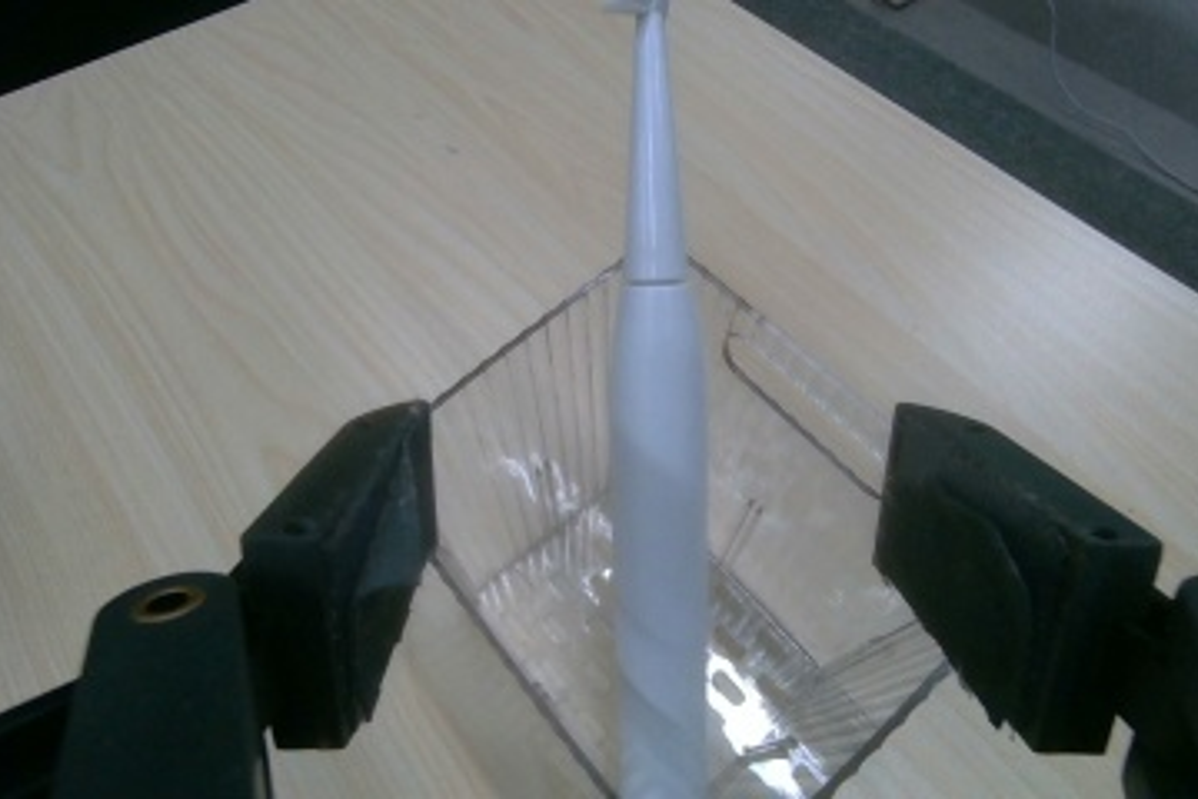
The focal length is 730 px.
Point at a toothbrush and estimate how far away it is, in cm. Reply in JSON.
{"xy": [657, 354], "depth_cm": 16.7}
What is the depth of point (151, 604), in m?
0.064
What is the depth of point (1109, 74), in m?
1.261
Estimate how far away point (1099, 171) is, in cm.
115.2
